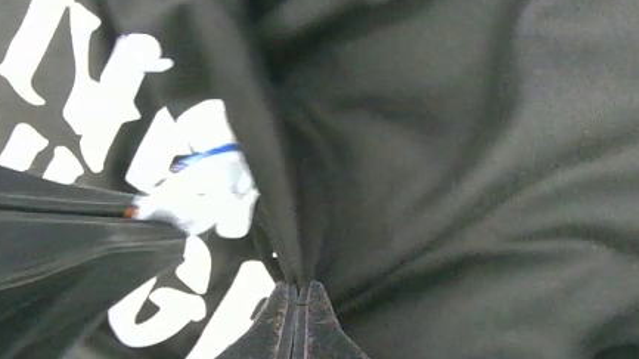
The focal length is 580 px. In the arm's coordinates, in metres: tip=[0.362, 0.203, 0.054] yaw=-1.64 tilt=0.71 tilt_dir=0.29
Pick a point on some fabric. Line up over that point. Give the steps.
Fabric: at (499, 83)
Going straight down, the gripper lands at: (322, 274)
Offset right in the picture ≈ 0.046 m
Offset up in the picture ≈ 0.052 m
Picture right, in the arm's axes = (cos(yaw), sin(yaw)) = (cos(-1.64), sin(-1.64)) = (-0.069, -0.998)
Picture up, in the arm's axes = (-sin(yaw), cos(yaw)) = (0.998, -0.069)
Move = offset right × picture right + offset up × picture up = 0.046 × (-0.069, -0.998) + 0.052 × (0.998, -0.069) = (0.049, -0.049) m
New position = tip + move = (0.362, 0.203) + (0.049, -0.049) = (0.411, 0.154) m
Distance to move = √(0.049² + (-0.049)²) = 0.069 m
Lined up to begin with (within 0.02 m)? 0.069 ≥ 0.02, so no
